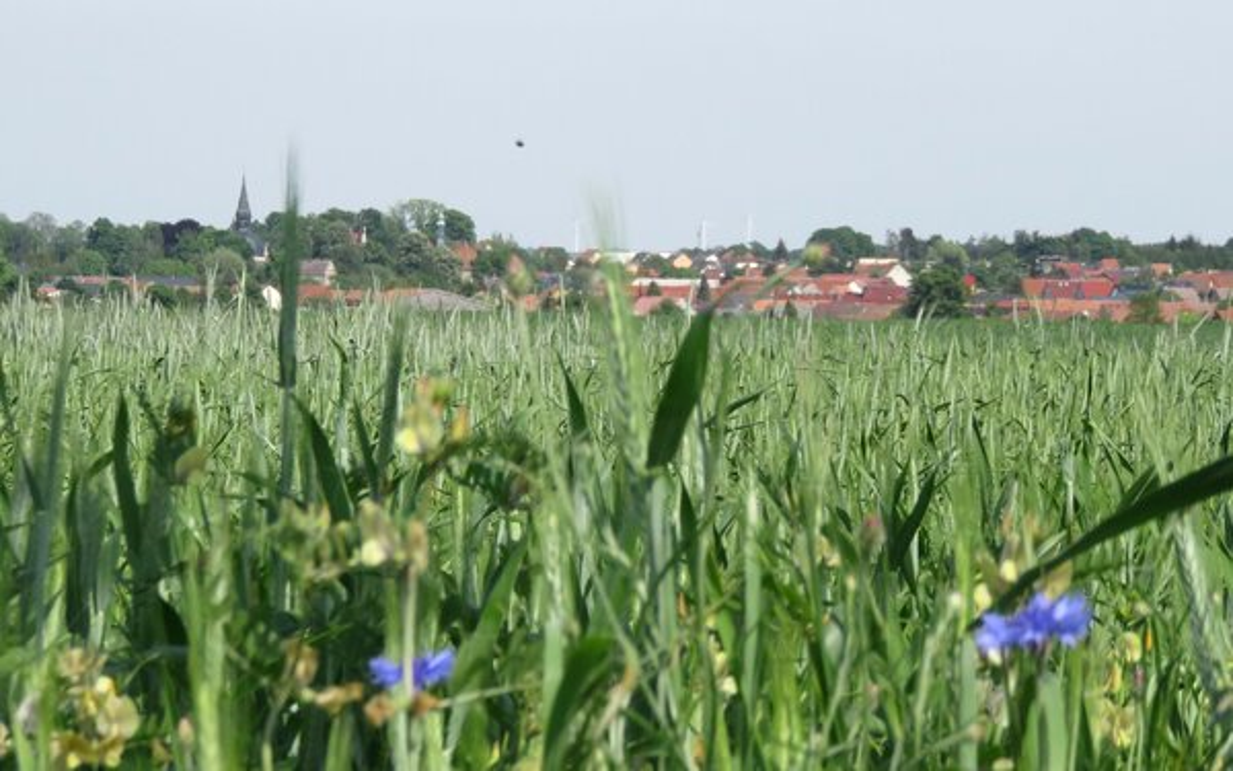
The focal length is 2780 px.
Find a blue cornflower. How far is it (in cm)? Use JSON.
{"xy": [1036, 623], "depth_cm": 95.1}
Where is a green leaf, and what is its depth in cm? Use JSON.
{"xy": [681, 391], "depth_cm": 101.8}
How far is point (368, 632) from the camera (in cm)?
114.4
